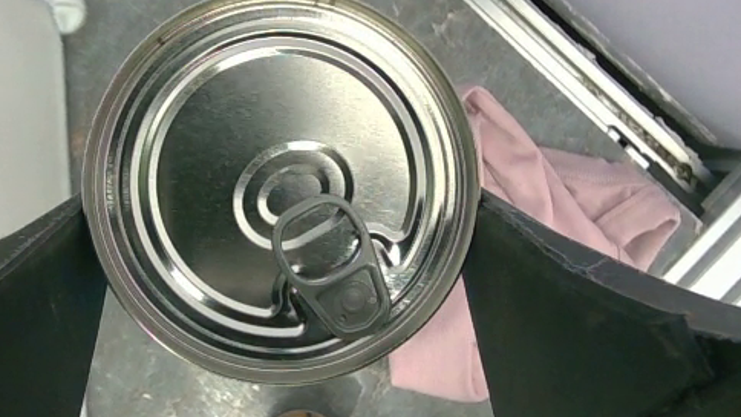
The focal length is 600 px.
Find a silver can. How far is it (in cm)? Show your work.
Location: (279, 114)
Endpoints: (97, 246), (467, 123)
Apparent size = sqrt((467 - 97)^2 + (246 - 123)^2) = 390 px
Physical size ≈ 8.2 cm
Distance from the camera = focal length * physical size / apparent size = 600 * 8.2 / 390 = 12.6 cm
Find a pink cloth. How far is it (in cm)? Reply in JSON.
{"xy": [597, 203], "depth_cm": 40.0}
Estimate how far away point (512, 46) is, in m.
0.43
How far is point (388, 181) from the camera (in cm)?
13.0
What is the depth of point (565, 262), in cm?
9.6
